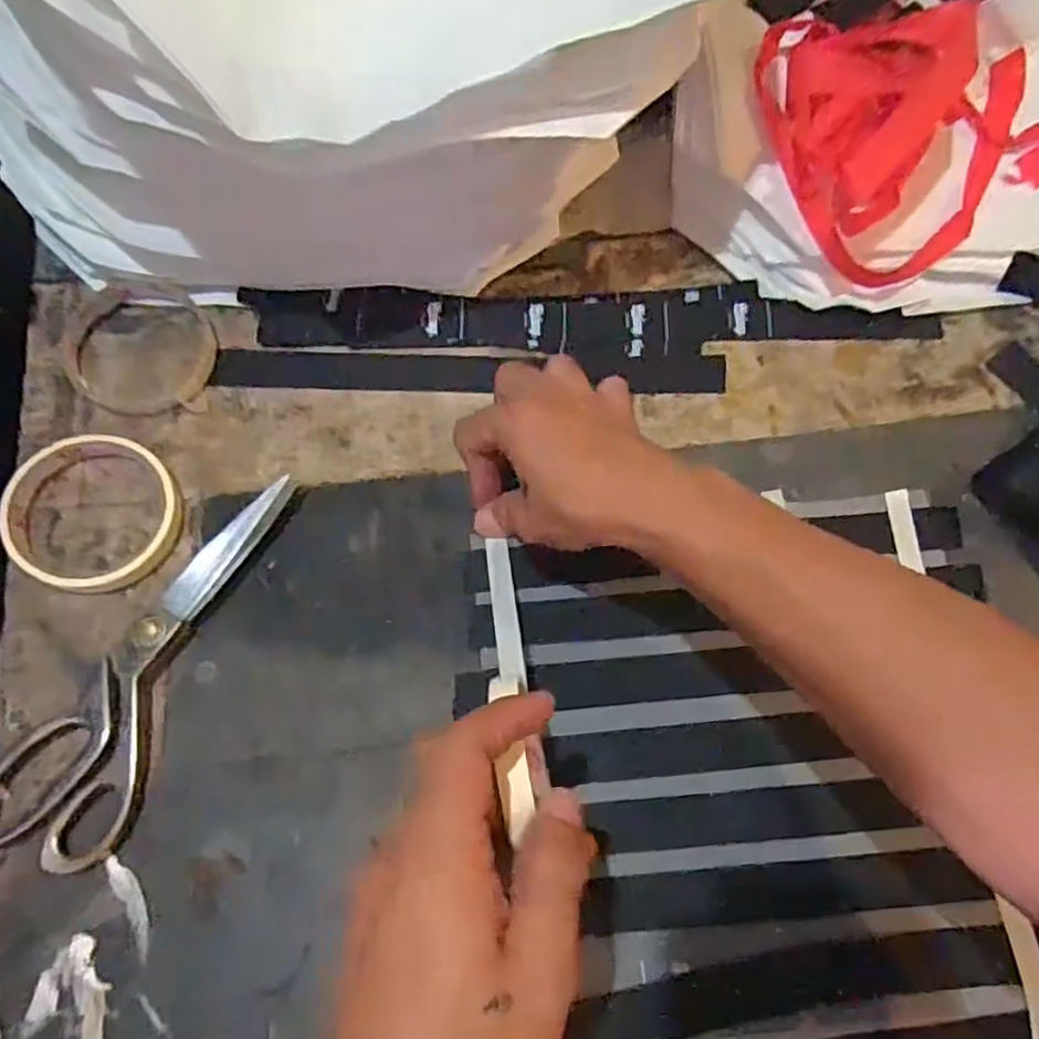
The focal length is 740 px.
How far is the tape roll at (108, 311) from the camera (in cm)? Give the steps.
Opposite edges: (64, 353), (218, 353)
Physical size ≈ 9.0 cm
Size in the image = 218 − 64 = 154 px
Distance = focal length × physical size ÷ size in the image = 740 × 9.0 ÷ 154 = 43.2 cm
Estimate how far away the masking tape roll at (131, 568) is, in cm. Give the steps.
Opposite edges: (0, 514), (184, 514)
Physical size ≈ 10.1 cm
Size in the image = 184 − 0 = 184 px
Distance = focal length × physical size ÷ size in the image = 740 × 10.1 ÷ 184 = 40.6 cm
